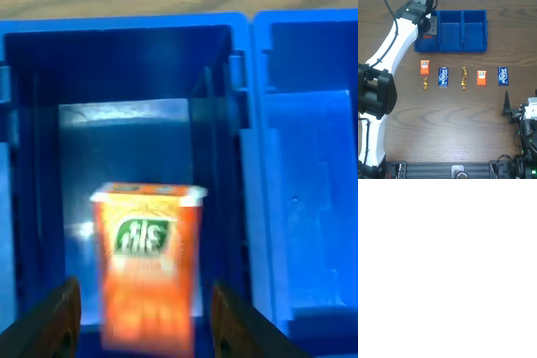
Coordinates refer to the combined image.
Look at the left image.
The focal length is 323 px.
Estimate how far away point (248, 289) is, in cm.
11.9
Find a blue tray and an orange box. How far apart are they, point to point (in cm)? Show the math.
Blue tray: at (126, 31), depth ≈ 12.2 cm
Orange box: at (147, 260), depth ≈ 14.5 cm
Difference in the image plane ≈ 9.3 cm
Depth difference = 14.5 − 12.2 = 2.3 cm
Straight-line distance = √(difference in the image plane² + depth difference²) = √(9.3² + 2.3²) = 9.6 cm
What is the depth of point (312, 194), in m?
0.195
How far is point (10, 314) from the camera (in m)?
0.112
